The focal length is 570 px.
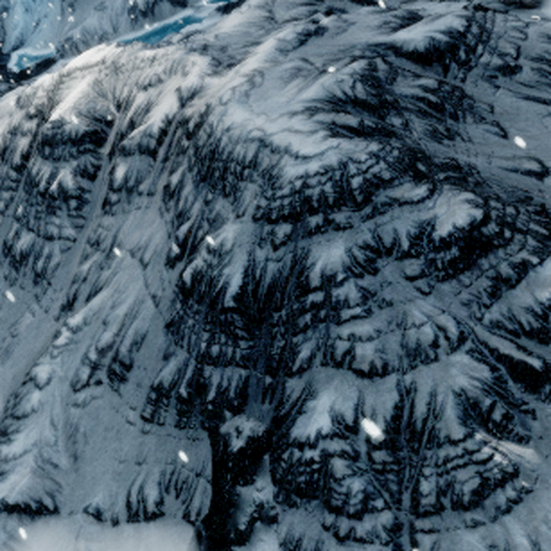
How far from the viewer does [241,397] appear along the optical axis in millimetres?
3891

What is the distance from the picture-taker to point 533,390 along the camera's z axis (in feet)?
11.0

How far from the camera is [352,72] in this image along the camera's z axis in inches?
195

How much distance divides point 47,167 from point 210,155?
296cm

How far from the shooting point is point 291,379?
3.73 m

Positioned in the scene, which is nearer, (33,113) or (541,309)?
(541,309)

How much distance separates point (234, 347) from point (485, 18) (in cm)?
398

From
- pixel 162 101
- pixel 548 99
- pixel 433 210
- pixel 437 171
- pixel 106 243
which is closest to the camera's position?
pixel 433 210

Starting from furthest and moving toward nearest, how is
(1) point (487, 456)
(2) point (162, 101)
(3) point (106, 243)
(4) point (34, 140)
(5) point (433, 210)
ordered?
(4) point (34, 140), (2) point (162, 101), (3) point (106, 243), (5) point (433, 210), (1) point (487, 456)

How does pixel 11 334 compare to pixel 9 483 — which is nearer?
pixel 9 483

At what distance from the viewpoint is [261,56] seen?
587 centimetres

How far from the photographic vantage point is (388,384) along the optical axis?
3.44m

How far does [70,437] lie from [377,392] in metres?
2.62

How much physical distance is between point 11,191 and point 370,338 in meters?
5.92

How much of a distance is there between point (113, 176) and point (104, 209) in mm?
367

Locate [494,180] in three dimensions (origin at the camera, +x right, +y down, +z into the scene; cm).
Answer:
(148, -63, 440)

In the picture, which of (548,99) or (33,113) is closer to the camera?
(548,99)

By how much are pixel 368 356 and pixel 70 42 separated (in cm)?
1362

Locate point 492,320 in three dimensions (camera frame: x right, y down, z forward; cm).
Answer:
(121, 28, 352)

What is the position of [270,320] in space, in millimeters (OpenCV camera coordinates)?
(-57, 317, 3903)

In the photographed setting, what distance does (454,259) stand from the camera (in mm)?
3666

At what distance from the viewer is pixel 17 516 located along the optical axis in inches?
165

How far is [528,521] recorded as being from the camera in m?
3.04
